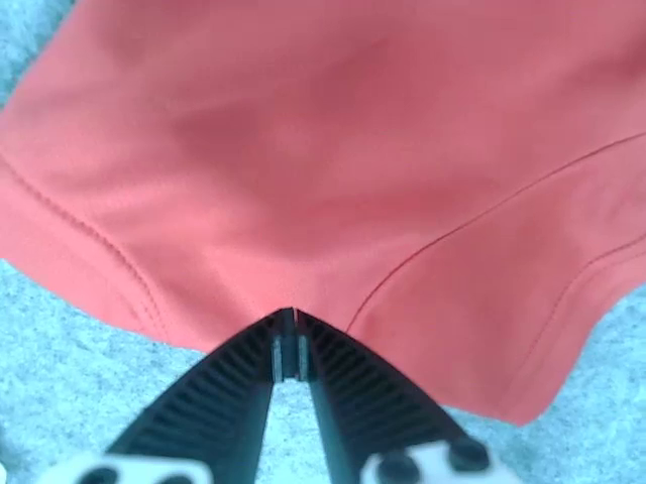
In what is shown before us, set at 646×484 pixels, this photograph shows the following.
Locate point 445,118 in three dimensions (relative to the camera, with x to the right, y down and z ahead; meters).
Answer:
(0.038, -0.039, 0.142)

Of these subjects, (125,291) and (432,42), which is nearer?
(432,42)

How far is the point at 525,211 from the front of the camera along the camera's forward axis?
15.6cm

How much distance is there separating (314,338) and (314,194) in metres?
0.052

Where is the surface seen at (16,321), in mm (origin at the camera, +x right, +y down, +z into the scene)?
(-112, 29, 168)

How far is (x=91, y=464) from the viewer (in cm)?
7.3

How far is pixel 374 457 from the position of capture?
80 mm

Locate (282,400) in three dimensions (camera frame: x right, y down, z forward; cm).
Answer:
(-1.7, 6.7, 19.5)

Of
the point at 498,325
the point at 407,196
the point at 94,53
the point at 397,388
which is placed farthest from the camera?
the point at 498,325

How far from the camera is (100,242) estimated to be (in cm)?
14.7

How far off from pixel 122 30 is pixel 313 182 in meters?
0.067

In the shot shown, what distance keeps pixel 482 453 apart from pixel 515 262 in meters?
0.099

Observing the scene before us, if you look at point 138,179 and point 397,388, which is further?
point 138,179

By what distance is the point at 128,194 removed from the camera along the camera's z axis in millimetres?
141

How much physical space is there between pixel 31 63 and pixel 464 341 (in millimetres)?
169

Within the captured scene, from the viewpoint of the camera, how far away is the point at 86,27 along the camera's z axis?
0.123 metres

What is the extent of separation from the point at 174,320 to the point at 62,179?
0.057 meters

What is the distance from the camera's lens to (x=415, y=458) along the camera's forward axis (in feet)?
0.247

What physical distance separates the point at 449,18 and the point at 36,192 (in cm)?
13.2

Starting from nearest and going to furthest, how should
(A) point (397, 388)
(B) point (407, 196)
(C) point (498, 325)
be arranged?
(A) point (397, 388) < (B) point (407, 196) < (C) point (498, 325)

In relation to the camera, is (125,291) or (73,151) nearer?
(73,151)

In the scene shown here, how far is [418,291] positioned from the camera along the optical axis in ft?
0.545

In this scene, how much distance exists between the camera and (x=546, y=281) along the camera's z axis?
16.8 centimetres
